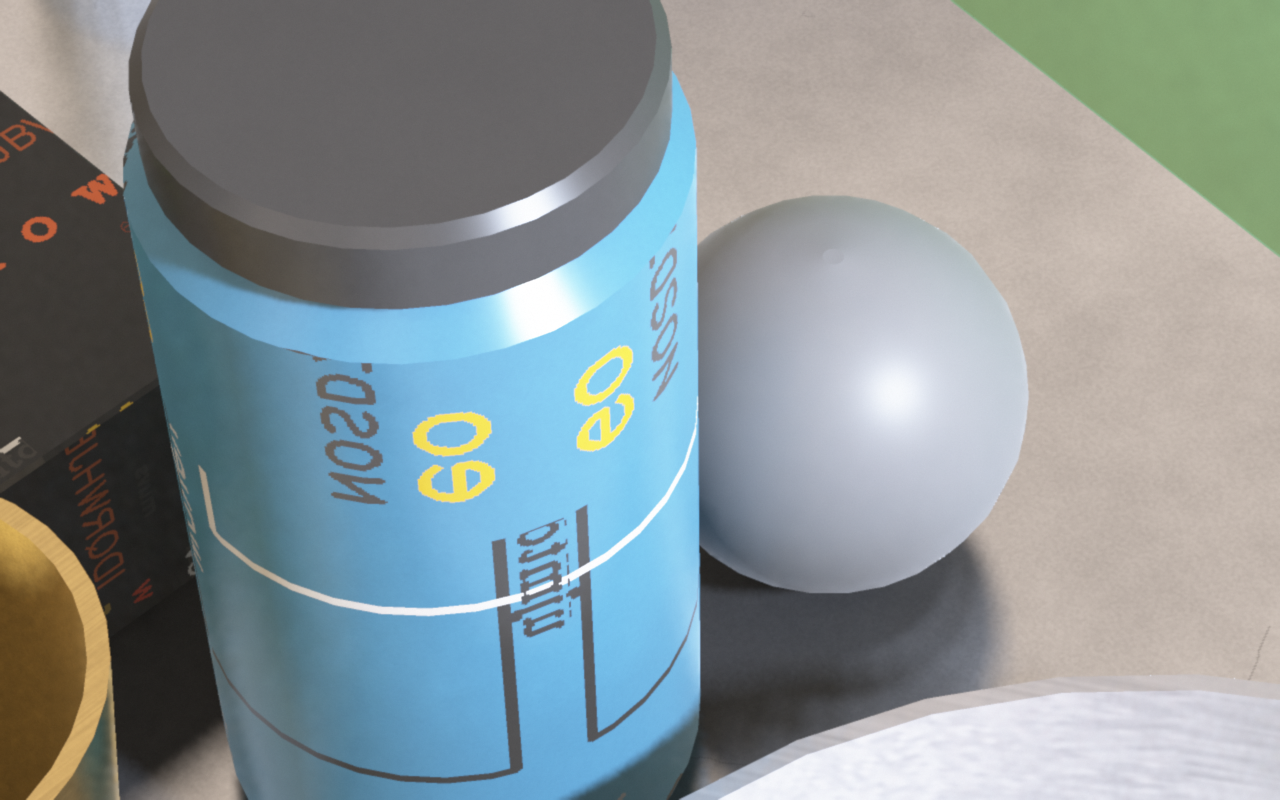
Depth-wise, which is further back, the spot at (508, 495) or the ball at pixel (849, 394)?
Answer: ball at pixel (849, 394)
depth from camera for the spot at (796, 413)
Answer in inches.
Answer: 20.7
From where this photo was taken, how far away is the spot at (849, 186)? Answer in inches.
Answer: 25.1
I'd like the distance from the camera to the spot at (910, 314). Answer in inches.
Answer: 20.9
Which is nearer in depth, the spot at (533, 642) or the spot at (1229, 587)?
Answer: spot at (533, 642)
how far apart the spot at (796, 413) and the ball at pixel (849, 394)
Answer in inches.
Answer: 0.4
